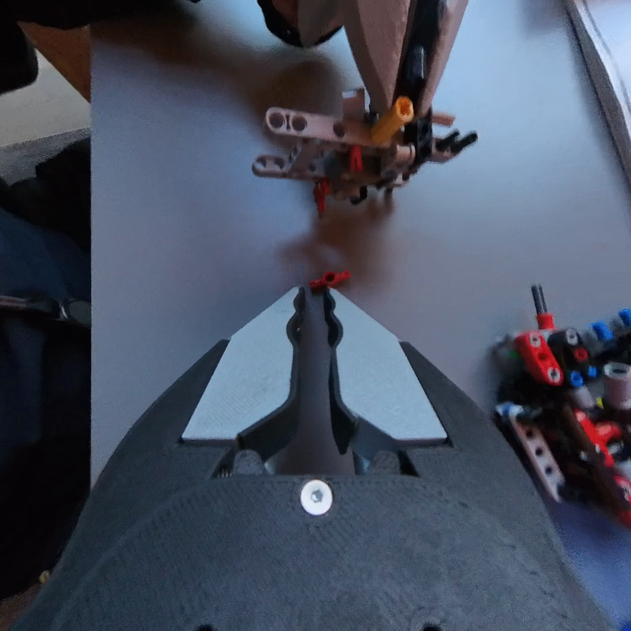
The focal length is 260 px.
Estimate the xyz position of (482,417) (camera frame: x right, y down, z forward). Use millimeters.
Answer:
(44, 27, 69)

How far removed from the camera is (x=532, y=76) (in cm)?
16.8

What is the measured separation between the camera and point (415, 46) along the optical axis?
0.286 feet

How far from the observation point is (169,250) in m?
0.169

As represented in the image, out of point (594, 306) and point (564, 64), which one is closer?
point (594, 306)

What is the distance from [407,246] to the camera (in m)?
0.157

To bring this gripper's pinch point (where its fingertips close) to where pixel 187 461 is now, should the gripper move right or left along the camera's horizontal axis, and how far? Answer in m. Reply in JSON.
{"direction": "left", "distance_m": 0.028}

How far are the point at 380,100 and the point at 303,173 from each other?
4.7 cm

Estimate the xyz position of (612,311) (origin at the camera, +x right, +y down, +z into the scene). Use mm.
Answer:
(159, -2, 142)

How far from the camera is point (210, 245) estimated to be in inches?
6.58

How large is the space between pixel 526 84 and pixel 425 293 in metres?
0.151

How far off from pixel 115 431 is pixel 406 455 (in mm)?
168

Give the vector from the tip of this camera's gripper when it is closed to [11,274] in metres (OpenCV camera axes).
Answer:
(-0.215, -0.015, 0.035)

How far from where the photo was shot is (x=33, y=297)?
191 mm

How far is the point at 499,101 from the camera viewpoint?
6.56 inches

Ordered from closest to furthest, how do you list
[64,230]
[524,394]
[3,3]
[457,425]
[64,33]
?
[457,425] → [524,394] → [3,3] → [64,230] → [64,33]

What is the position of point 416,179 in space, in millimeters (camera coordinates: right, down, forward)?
(62, -84, 163)

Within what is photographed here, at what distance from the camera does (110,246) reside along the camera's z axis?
0.173 meters

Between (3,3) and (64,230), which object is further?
(64,230)

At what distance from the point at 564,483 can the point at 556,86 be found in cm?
22.5

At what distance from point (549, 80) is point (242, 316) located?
0.792 ft

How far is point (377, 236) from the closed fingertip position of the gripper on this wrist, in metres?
0.051

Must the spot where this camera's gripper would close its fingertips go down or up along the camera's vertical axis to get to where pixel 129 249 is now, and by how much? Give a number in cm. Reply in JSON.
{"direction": "up", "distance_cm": 2.8}

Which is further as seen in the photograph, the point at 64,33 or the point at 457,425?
the point at 64,33

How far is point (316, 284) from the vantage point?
15.3 centimetres

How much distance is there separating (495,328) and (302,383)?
0.110 metres

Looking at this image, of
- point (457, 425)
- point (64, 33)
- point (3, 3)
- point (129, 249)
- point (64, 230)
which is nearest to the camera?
point (457, 425)
